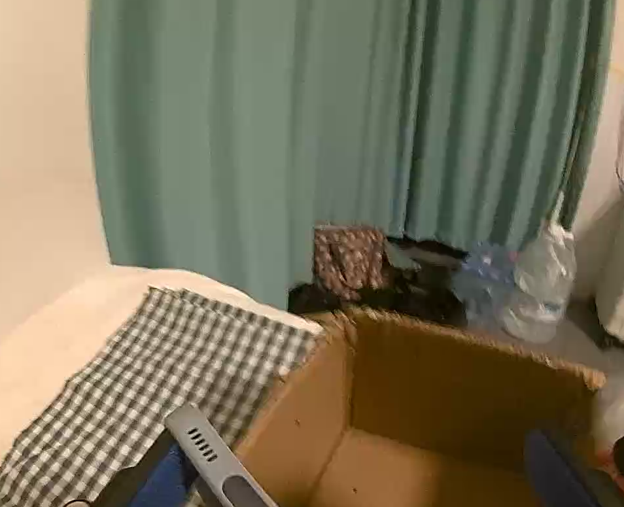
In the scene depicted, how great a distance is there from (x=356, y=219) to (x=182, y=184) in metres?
1.142

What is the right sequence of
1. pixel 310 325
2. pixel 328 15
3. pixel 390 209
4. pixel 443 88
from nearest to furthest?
pixel 310 325, pixel 328 15, pixel 443 88, pixel 390 209

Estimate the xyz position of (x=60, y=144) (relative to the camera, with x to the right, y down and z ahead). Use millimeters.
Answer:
(-351, -163, 468)

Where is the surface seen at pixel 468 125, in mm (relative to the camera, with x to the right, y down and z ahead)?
(724, -638, 1769)

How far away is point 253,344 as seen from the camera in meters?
0.459

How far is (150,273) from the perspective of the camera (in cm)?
57.4

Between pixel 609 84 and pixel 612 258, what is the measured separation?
0.810 m

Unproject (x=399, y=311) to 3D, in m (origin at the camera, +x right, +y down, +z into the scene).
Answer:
(0.319, 0.208, 1.431)

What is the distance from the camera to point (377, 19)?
1409mm

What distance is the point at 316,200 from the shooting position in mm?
1504

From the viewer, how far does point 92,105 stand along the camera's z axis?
61.7 centimetres

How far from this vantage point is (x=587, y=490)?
0.061 m

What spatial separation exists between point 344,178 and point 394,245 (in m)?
0.628

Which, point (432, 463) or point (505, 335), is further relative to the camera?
point (505, 335)

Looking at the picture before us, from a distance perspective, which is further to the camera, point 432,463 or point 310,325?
point 310,325

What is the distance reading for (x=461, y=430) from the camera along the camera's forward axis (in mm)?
299

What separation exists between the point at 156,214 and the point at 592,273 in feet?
6.187

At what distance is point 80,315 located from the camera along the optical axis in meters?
0.490

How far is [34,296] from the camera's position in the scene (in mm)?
477

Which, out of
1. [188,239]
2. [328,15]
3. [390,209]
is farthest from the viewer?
[390,209]

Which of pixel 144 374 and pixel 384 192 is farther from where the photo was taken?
pixel 384 192

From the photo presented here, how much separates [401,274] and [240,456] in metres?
1.575

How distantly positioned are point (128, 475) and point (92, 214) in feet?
1.863
